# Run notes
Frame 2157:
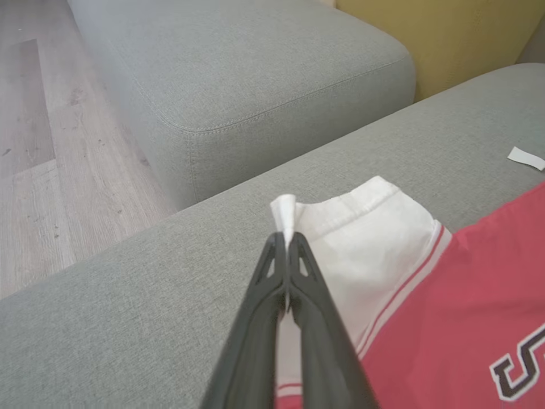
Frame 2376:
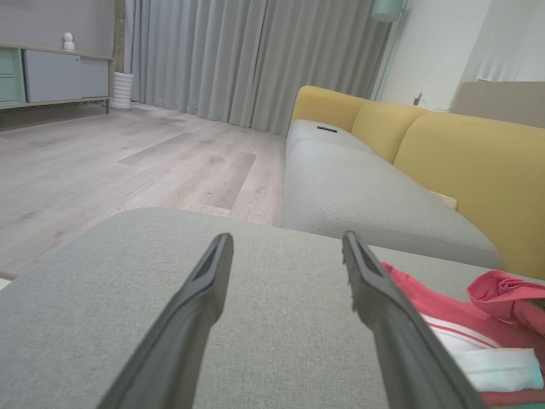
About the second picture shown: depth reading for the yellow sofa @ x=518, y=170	0.780 meters.
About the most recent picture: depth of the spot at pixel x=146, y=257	0.346 meters.
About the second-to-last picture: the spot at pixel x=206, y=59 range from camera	0.497 meters.
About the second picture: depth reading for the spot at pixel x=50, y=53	1.874 meters.
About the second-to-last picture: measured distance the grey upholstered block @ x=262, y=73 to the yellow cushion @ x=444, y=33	0.404 meters.
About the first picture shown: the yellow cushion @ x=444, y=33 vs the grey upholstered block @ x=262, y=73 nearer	The grey upholstered block.
